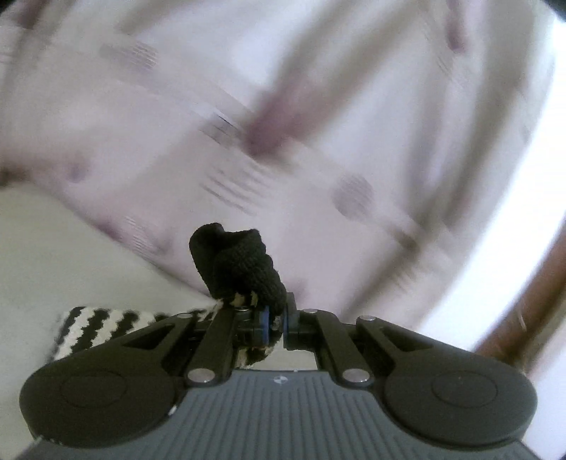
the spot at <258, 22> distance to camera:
33 cm
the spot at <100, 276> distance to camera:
37 cm
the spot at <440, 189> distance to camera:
45 cm
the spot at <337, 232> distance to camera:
49 cm
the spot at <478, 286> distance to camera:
60 cm
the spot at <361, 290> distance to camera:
54 cm
